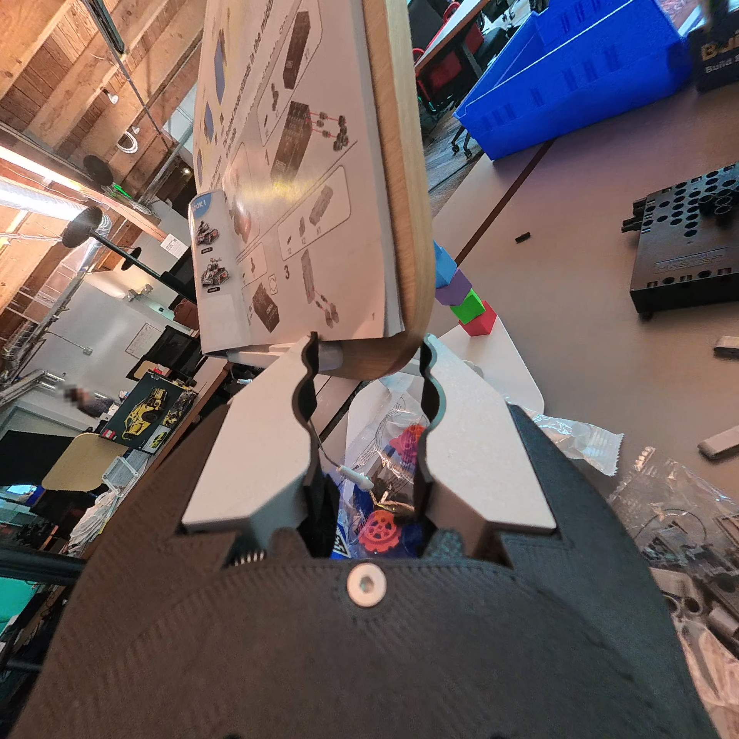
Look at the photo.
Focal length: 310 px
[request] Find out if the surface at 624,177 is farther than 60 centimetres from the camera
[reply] no
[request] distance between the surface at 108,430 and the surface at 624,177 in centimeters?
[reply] 201.4 centimetres
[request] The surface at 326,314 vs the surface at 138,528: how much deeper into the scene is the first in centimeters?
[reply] 8.5 centimetres
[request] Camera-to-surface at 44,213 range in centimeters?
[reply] 345.7 centimetres
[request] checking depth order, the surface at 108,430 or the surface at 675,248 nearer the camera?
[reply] the surface at 675,248
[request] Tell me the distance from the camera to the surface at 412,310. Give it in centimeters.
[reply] 11.0 centimetres
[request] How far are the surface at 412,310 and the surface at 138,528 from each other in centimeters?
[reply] 9.4 centimetres
